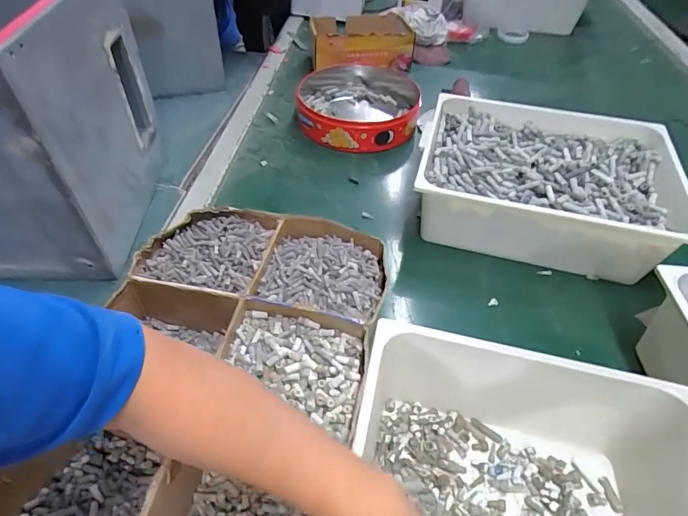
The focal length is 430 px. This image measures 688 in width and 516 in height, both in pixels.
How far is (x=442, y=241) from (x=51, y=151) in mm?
513

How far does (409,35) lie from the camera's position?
2.946 feet

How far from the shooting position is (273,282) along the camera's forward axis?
1.519 ft

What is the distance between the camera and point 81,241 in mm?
521

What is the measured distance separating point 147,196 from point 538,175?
60.7 cm

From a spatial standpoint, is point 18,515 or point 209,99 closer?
point 18,515

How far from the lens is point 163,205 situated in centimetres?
71.9

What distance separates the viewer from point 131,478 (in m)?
0.406

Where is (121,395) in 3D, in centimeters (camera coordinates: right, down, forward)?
(-12.7, 7.9, 23.9)

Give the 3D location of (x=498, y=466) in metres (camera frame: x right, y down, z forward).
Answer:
(0.153, 0.209, 0.448)

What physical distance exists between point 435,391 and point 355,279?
0.146 metres

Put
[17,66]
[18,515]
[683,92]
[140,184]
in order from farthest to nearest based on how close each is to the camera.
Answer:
1. [683,92]
2. [140,184]
3. [17,66]
4. [18,515]

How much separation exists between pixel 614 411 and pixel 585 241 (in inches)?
9.41

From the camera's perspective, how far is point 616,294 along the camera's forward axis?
61.5 centimetres

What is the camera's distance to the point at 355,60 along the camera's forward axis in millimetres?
941

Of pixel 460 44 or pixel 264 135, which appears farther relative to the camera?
pixel 460 44

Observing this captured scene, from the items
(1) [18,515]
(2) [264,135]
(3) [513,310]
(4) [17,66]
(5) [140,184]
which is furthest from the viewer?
(2) [264,135]

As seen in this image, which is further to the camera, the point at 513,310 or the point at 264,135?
the point at 264,135

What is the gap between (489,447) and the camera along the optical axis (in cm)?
46.1

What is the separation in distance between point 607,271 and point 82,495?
668mm

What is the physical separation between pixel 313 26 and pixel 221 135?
1.620ft

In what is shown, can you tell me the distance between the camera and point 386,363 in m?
0.455

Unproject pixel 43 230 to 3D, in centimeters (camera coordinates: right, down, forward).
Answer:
(-36.9, -3.4, 50.9)
